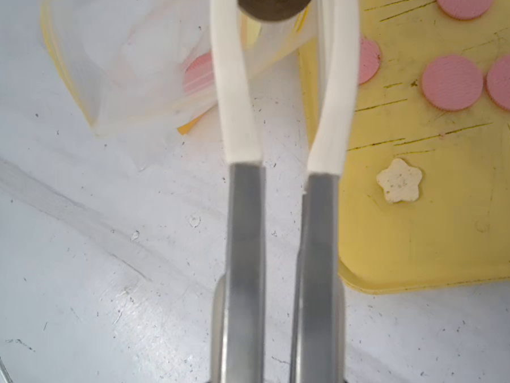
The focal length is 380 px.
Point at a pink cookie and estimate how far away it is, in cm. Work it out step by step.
Position in the image: (450, 82)
Endpoints: (426, 70), (479, 96)
Span in the image = √((479 - 426)² + (96 - 70)²) = 59 px
Actual span ≈ 4.2 cm
Depth = focal length × actual span / span in the image = 380 × 4.2 / 59 = 27.1 cm
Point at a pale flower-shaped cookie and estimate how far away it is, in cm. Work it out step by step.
Position in the image: (401, 177)
Endpoints: (380, 172), (419, 194)
Span in the image = √((419 - 380)² + (194 - 172)²) = 45 px
Actual span ≈ 3.0 cm
Depth = focal length × actual span / span in the image = 380 × 3.0 / 45 = 25.3 cm
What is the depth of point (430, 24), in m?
0.299
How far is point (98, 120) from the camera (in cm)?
32.3
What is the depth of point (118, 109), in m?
0.324
